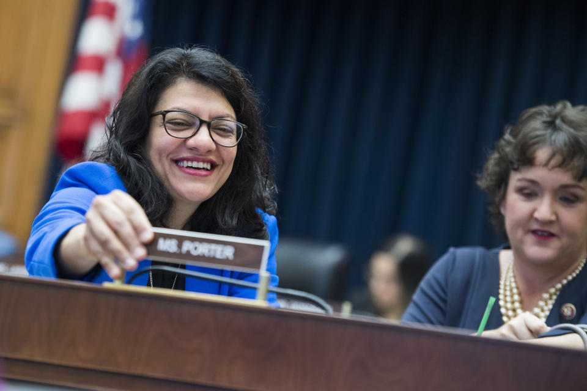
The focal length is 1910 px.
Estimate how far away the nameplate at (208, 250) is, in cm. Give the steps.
Endpoints: (146, 245), (267, 259)
Actual size ~ 16.4 cm
Size in pixels = sqrt((267 - 146)**2 + (259 - 245)**2) = 122 px
Depth = focal length * actual size / size in pixels = 1910 * 16.4 / 122 = 256.8 cm
